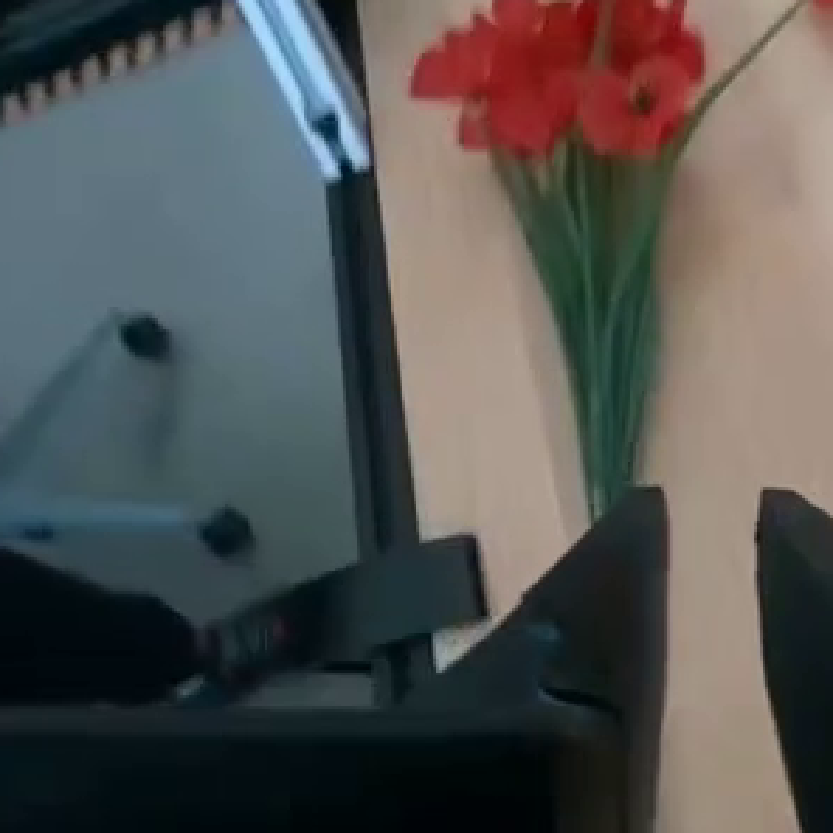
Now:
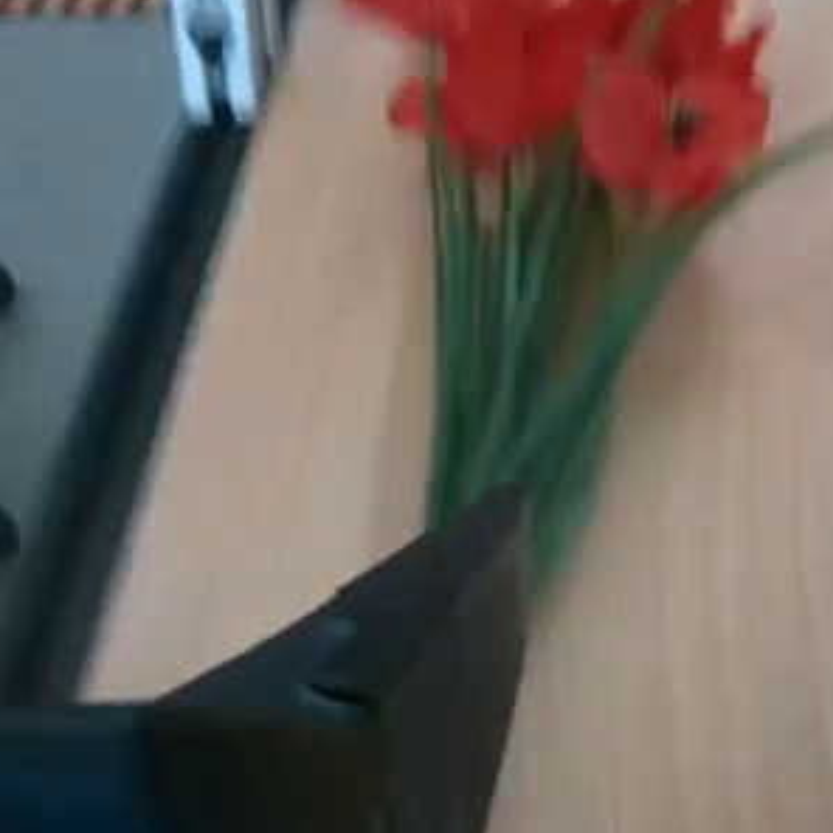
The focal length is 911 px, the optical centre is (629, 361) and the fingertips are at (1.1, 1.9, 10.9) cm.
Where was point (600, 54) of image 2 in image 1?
[579, 71]
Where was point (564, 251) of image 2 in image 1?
[596, 196]
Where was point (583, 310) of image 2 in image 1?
[619, 226]
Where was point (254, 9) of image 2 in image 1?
[342, 91]
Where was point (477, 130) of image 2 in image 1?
[519, 140]
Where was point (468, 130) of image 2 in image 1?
[513, 141]
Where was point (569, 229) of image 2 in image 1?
[595, 182]
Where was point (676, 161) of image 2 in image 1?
[647, 122]
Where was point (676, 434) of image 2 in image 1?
[702, 296]
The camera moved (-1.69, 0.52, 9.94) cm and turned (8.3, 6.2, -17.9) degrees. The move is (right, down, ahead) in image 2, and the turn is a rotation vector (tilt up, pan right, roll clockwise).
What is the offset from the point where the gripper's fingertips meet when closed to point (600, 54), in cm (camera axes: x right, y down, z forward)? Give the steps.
In image 1: (579, 71)
Lens distortion: small
Corrected for the turn = (579, 71) rotated by (-8.3, -6.2, 17.9) degrees = (553, 191)
Disparity in y = 191 - 54 = 137 px
Pixels from centre = 191 - 361 = -170 px
Depth = (focal length * move down - pixels from centre * move ahead) / disparity = (911 * 0.52 - (-170) * 9.94) / 137 = (473.72 - (-1689.8)) / 137 = 2163.52 / 137 = 15.8 cm
Right of the camera = (x - centre x) * depth / focal length = (600 - 629) * 15.8 / 911 = -0.5 cm
Down from the camera = (y - centre y) * depth / focal length = (54 - 361) * 15.8 / 911 = -5.3 cm
From the fingertips = (right, down, depth) - fingertips = (-0.5, -5.3, 15.8) - (1.1, 1.9, 10.9) = (-1.6, -7.2, 4.9) cm
Would closing now pinch that exact spot? no
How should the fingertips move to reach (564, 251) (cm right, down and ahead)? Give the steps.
In image 1: (596, 196)
Lens distortion: small
Corrected for the turn = (596, 196) rotated by (-8.3, -6.2, 17.9) degrees = (531, 310)
Disparity in y = 310 - 251 = 59 px
Pixels from centre = 310 - 361 = -51 px
Depth = (focal length * move down - pixels from centre * move ahead) / disparity = (911 * 0.52 - (-51) * 9.94) / 59 = (473.72 - (-506.94)) / 59 = 980.66 / 59 = 16.6 cm
Right of the camera = (x - centre x) * depth / focal length = (564 - 629) * 16.6 / 911 = -1.2 cm
Down from the camera = (y - centre y) * depth / focal length = (251 - 361) * 16.6 / 911 = -2.0 cm
From the fingertips = (right, down, depth) - fingertips = (-1.2, -2.0, 16.6) - (1.1, 1.9, 10.9) = (-2.3, -3.9, 5.7) cm
Would closing now pinch that exact spot? no
